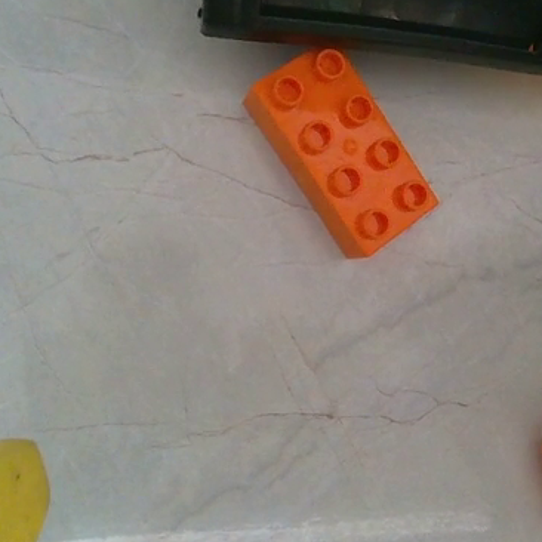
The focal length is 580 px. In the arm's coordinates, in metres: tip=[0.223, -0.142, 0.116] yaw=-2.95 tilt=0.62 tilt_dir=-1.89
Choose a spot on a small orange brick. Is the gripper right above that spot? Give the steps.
Small orange brick: pixel (314, 110)
Going straight down, the gripper lands at: (231, 382)
Error right in the picture ~ 0.021 m
Error up in the picture ~ 0.083 m
Picture right, in the arm's axes = (cos(yaw), sin(yaw)) = (cos(-2.95), sin(-2.95)) = (-0.982, -0.190)
Picture up, in the arm's axes = (-sin(yaw), cos(yaw)) = (0.190, -0.982)
Move = error right * picture right + error up * picture up = 0.021 * (-0.982, -0.190) + 0.083 * (0.190, -0.982) = (-0.005, -0.085) m
Target = tip + move = (0.223, -0.142) + (-0.005, -0.085) = (0.218, -0.227) m
Length of the move = sqrt((-0.005)**2 + (-0.085)**2) = 0.085 m
Lined up (within 0.02 m)? 0.085 >= 0.02, so no
